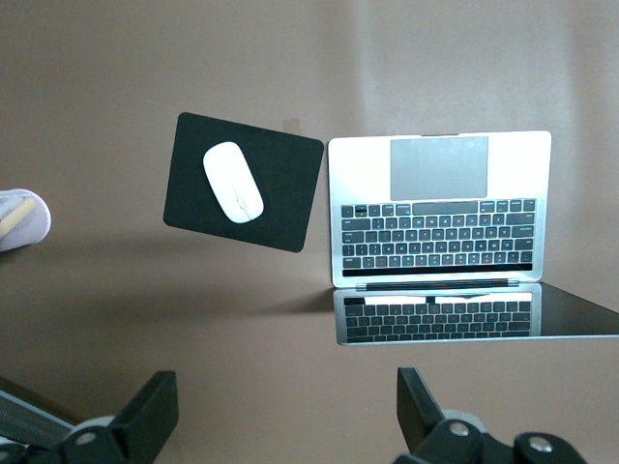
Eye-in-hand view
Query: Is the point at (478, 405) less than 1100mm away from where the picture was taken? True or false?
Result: true
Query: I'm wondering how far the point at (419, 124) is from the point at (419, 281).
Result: 221mm
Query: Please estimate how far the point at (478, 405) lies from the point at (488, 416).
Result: 25mm
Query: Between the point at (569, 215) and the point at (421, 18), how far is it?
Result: 339mm
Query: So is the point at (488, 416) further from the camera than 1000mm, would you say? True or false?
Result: false
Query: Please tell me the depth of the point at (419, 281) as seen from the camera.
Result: 540mm
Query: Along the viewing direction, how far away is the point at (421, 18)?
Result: 489mm
